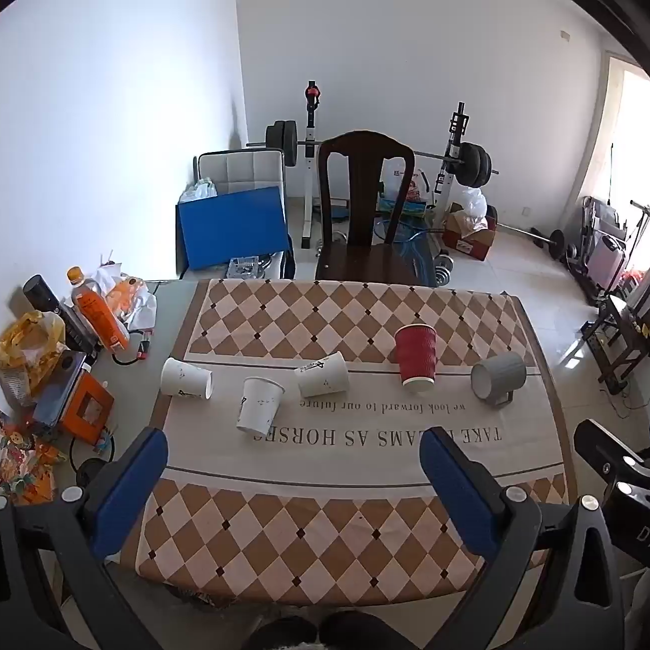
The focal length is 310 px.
Operator: the move from the orange bottle at <88, 299> to the white paper cup at <260, 402> in camera left/right, up/down, forward/back? Use inches. Count right and down and forward as positive.
Robot: (13.9, 7.3, -0.2)
Operator: Is the white paper cup wider than 4 inches across?
Robot: No
